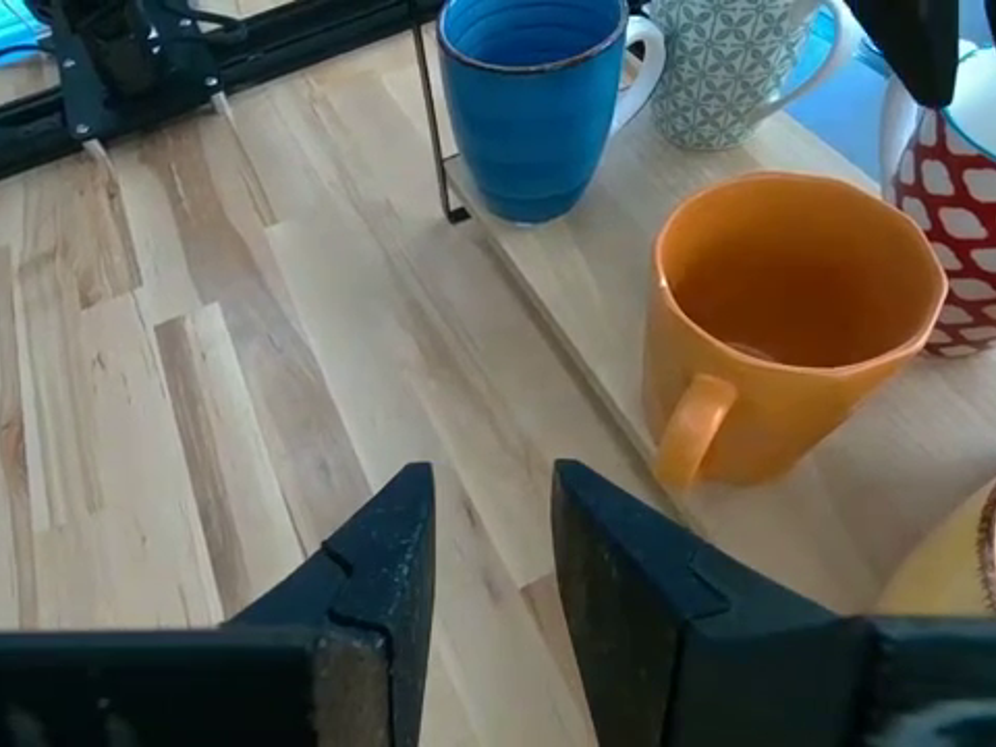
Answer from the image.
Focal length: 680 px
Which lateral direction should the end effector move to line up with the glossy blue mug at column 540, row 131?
right

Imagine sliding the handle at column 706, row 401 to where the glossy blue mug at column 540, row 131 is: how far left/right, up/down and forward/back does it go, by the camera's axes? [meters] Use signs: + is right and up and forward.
(-0.035, 0.120, 0.100)

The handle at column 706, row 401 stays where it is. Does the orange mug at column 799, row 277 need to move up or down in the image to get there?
down

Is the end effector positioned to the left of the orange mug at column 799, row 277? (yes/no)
yes

